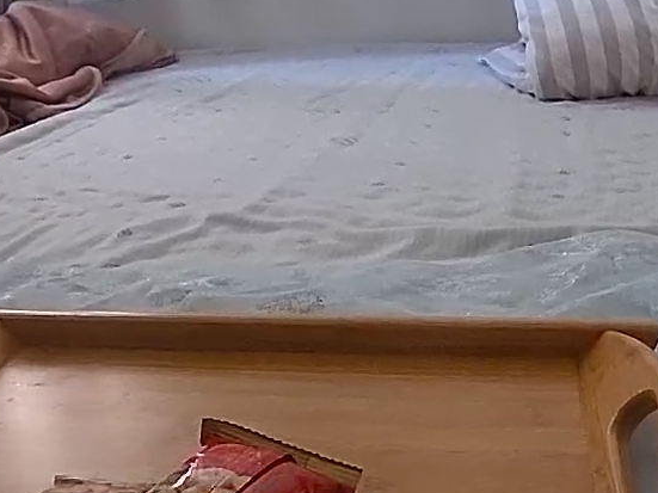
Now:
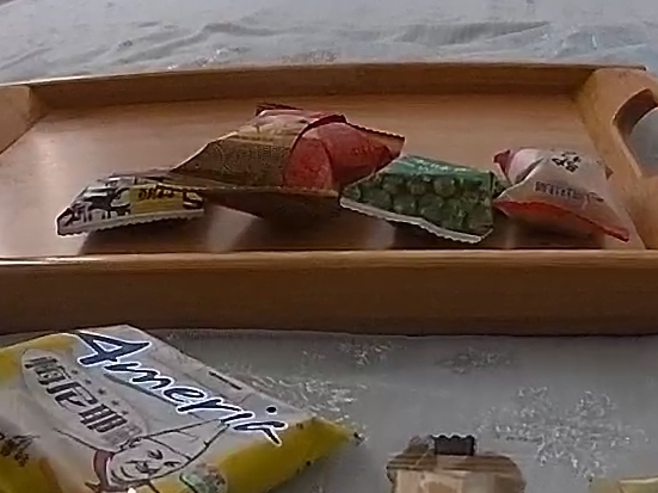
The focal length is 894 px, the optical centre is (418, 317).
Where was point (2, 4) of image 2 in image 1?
[23, 145]
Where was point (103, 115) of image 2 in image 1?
[71, 359]
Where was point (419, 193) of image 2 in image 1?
out of view
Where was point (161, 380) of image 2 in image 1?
out of view
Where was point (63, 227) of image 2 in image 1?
out of view
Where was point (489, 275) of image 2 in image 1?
out of view
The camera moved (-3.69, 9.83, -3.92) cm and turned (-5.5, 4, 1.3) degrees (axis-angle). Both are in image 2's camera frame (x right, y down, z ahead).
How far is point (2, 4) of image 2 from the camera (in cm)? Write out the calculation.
In image 1: (23, 145)
Lens distortion: too large to triangulate
Depth by eye ≈ 100.0 cm
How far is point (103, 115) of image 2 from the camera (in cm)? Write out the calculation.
In image 1: (71, 359)
Lens distortion: too large to triangulate
Depth by eye ≈ 46.4 cm
